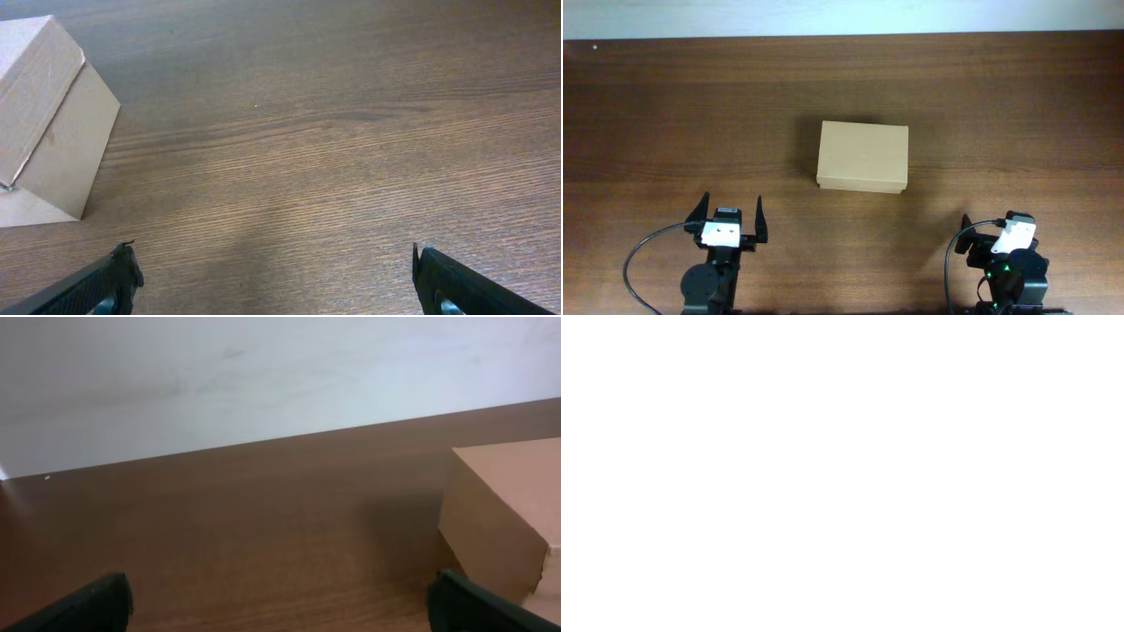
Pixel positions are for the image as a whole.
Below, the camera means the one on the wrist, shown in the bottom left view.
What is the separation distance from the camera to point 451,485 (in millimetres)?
303

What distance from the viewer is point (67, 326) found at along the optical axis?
52.1 centimetres

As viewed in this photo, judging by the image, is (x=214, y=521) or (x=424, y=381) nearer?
(x=214, y=521)

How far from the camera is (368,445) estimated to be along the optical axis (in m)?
0.55

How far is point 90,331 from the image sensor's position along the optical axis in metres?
0.53

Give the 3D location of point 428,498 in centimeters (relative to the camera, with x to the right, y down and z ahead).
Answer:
(19.1, 3.0, 39.4)

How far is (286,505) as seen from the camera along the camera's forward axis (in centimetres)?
42.3

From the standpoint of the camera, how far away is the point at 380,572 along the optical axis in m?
0.30

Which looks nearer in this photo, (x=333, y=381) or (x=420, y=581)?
(x=420, y=581)

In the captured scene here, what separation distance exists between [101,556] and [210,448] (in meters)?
0.31

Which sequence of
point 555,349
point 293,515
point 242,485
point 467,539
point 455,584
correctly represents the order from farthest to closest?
point 555,349 → point 242,485 → point 293,515 → point 467,539 → point 455,584

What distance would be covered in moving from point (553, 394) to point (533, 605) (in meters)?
0.62

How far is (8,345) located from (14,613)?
1.517 feet

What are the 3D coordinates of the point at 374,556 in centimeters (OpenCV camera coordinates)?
(9.8, 8.6, 32.0)

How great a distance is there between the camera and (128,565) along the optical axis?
1.182ft

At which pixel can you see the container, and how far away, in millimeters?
(520, 512), 206 millimeters

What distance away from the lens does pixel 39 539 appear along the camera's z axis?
0.43 metres

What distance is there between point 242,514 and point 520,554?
0.30m
